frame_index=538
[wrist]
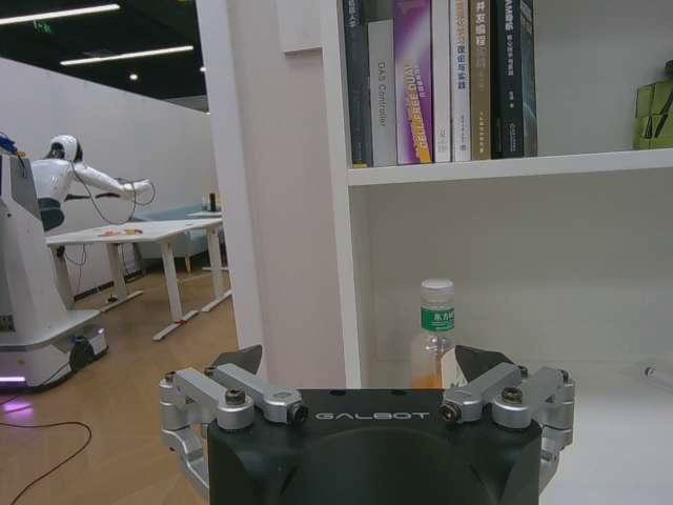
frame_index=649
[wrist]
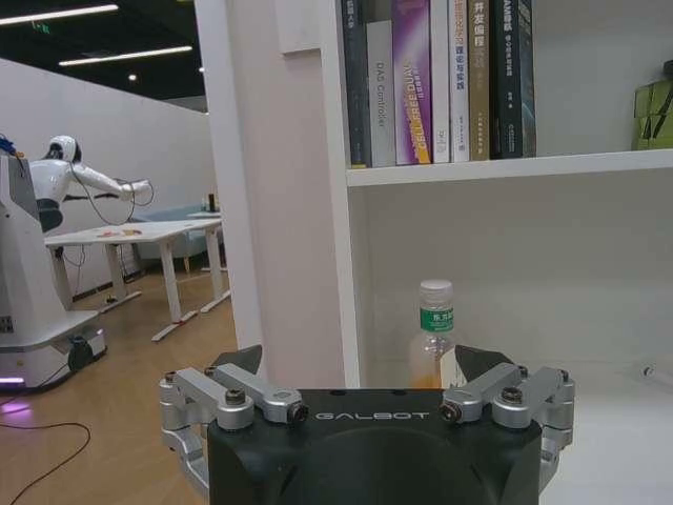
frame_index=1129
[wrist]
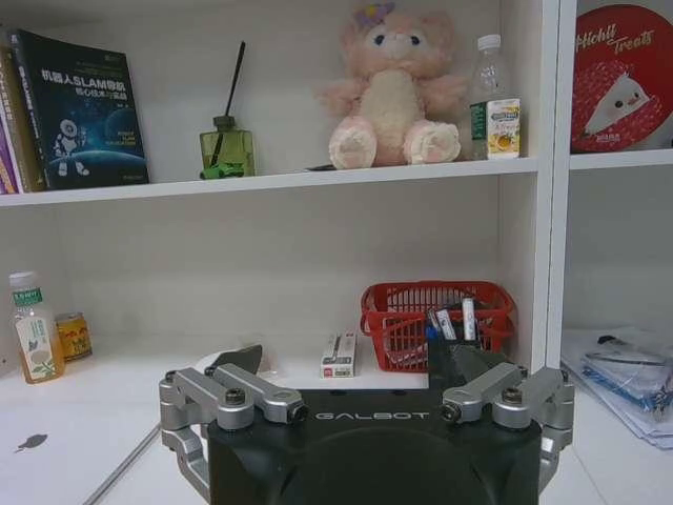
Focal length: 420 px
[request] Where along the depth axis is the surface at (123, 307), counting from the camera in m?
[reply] Roughly 0.99 meters
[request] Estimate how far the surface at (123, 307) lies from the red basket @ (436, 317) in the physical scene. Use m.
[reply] Roughly 0.74 meters
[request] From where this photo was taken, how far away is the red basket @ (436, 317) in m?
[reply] Roughly 0.63 meters
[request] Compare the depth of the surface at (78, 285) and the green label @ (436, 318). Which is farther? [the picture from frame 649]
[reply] The surface at (78, 285)
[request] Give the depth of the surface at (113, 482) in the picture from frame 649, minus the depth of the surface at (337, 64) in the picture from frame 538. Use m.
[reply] 1.12 meters
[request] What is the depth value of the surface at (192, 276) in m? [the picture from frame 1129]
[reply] Roughly 0.95 meters
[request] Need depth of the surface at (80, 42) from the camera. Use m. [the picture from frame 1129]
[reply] Roughly 0.82 meters
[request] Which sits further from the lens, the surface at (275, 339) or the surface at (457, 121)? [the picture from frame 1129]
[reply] The surface at (275, 339)
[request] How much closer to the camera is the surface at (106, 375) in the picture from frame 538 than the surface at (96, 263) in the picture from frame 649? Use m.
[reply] 1.68 meters
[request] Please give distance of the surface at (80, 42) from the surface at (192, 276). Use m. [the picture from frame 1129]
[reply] Roughly 0.51 meters
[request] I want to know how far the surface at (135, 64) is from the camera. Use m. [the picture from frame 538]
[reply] Roughly 5.33 meters
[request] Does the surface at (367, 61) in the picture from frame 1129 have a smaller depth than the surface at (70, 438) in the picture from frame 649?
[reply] Yes
